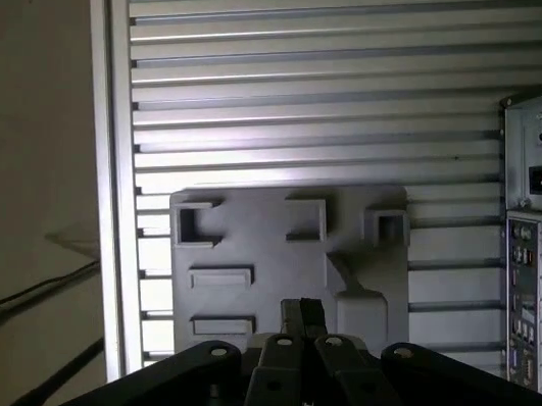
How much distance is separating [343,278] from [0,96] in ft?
4.157

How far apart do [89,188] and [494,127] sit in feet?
3.532

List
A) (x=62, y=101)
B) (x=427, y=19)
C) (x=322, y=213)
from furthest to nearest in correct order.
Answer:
(x=62, y=101) → (x=427, y=19) → (x=322, y=213)

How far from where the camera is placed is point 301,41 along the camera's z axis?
0.365m

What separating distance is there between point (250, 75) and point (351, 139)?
0.110 m

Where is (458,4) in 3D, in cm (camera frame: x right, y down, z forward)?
(17.0, -18.0, 35.8)

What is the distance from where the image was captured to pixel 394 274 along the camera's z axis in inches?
14.62

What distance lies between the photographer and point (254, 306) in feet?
1.225

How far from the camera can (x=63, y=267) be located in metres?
1.175

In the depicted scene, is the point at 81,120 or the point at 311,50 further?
the point at 81,120

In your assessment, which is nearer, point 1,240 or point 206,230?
point 206,230

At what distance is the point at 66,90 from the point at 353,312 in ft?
3.861

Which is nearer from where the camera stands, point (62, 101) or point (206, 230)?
point (206, 230)

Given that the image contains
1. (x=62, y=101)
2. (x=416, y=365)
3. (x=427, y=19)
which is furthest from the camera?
(x=62, y=101)

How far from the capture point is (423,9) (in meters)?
0.360

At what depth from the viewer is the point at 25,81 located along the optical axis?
1.150m

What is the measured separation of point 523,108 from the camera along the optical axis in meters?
0.347

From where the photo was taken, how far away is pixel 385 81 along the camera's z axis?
365 millimetres

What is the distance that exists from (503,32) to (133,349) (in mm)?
453

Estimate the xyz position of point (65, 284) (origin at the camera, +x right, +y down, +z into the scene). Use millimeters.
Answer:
(-601, 238, 1176)

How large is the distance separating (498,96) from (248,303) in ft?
0.972

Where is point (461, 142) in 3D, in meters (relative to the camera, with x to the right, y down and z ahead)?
(0.175, -0.056, 0.367)

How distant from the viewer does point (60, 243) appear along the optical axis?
117.2cm
